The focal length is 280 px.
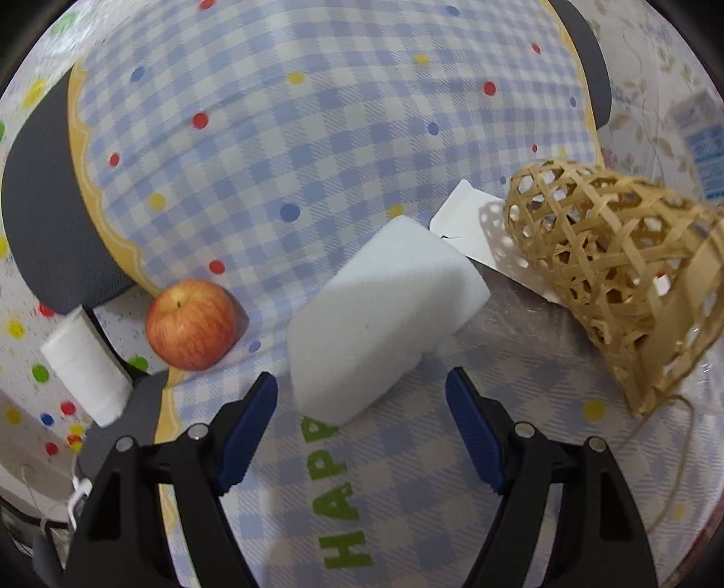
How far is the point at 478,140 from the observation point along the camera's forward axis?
21.0 cm

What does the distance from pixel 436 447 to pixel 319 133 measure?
0.20 metres

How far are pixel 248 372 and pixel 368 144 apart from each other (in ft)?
0.63

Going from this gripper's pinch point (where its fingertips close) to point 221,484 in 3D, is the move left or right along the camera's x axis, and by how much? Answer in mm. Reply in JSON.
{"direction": "left", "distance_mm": 38}

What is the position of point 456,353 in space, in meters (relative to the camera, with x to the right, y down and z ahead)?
(0.055, 0.028, 0.153)

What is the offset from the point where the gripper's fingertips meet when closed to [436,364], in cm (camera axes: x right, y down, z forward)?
(4.3, -0.2, 2.0)

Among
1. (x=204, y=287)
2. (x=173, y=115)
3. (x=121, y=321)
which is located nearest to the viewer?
(x=173, y=115)

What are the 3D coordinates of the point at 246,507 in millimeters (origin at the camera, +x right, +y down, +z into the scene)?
(-64, 113, 116)

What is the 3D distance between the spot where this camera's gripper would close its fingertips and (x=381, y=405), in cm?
2.4

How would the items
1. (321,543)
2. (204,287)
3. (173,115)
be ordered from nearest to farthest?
(321,543) → (173,115) → (204,287)

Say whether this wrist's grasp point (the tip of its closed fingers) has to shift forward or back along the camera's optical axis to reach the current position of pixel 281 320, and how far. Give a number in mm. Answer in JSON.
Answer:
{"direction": "forward", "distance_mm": 103}

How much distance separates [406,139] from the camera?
189 mm

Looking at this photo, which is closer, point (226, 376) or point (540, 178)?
point (540, 178)

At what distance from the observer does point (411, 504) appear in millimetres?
100

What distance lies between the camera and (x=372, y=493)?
0.11 m

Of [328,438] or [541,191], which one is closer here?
[541,191]

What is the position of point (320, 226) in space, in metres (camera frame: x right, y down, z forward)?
(-0.032, -0.062, 0.212)

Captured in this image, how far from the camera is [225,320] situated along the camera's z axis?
0.667 feet

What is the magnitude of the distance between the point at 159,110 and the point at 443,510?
0.30 meters

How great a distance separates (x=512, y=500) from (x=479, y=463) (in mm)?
26

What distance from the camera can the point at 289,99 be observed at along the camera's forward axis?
146mm

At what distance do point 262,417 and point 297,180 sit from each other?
160 mm

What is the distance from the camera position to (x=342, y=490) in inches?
4.48

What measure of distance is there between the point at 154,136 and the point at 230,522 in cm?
26.1

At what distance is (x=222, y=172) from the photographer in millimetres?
166

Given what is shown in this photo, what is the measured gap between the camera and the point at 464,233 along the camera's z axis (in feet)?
0.56

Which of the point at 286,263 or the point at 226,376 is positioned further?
the point at 286,263
